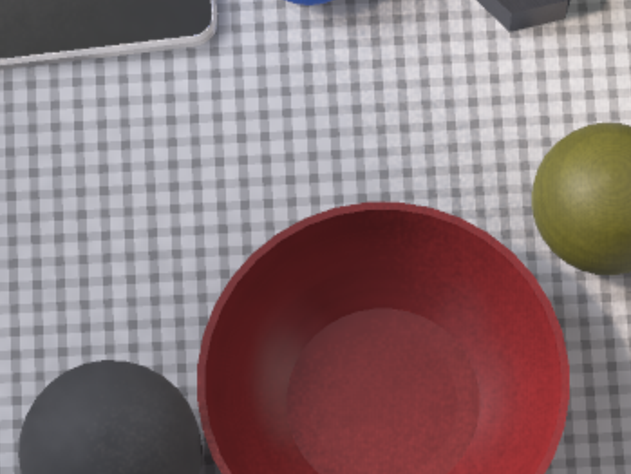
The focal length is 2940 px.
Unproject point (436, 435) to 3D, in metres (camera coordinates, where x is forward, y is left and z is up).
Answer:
(1.094, -0.045, -0.074)

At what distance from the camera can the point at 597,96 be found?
3.718 feet

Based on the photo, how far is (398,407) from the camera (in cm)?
109.7

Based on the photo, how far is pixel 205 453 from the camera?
3.603ft

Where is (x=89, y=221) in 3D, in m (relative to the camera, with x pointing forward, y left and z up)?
(1.125, 0.087, 0.006)

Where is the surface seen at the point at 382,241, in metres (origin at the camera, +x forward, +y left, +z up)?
(1.094, -0.025, -0.002)

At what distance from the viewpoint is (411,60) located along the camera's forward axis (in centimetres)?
113.9

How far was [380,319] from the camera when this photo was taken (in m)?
1.107

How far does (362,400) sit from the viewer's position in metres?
1.098

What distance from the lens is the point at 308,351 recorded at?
43.45 inches

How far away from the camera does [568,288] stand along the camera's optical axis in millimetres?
1112

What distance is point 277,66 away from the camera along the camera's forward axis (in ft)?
3.741
